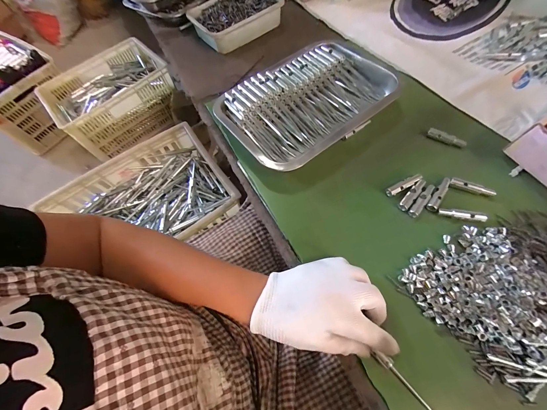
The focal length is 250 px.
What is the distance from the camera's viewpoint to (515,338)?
24.4cm

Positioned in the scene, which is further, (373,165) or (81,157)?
(81,157)

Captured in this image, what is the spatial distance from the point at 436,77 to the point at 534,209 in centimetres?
25.2

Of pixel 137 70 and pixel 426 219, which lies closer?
pixel 426 219

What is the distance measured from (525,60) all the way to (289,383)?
0.619 m

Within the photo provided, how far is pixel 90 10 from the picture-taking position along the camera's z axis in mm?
1289

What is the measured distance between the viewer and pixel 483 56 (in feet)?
1.413

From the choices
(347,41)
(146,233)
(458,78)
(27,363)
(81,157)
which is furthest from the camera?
(81,157)

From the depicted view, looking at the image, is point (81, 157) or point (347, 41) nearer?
point (347, 41)

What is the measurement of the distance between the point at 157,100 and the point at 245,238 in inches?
35.38

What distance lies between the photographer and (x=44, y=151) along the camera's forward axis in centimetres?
115.8

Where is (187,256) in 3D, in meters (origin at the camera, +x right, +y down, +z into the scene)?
(-0.102, 0.061, 0.297)

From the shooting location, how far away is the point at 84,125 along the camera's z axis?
937mm

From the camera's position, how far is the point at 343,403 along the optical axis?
0.346 m

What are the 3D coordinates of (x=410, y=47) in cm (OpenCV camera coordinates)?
(24.7, -28.3, 45.2)

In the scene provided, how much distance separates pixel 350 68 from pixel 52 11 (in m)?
1.750

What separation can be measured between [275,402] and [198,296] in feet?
0.691

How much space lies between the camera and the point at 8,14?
4.421ft

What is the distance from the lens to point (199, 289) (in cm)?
27.3

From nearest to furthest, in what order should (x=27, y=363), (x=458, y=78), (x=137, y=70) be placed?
(x=27, y=363) < (x=458, y=78) < (x=137, y=70)

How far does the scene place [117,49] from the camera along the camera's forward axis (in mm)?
1072

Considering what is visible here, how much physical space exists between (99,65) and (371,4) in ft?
3.484

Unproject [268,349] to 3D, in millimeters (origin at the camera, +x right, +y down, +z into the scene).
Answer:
(-8, 230, 398)
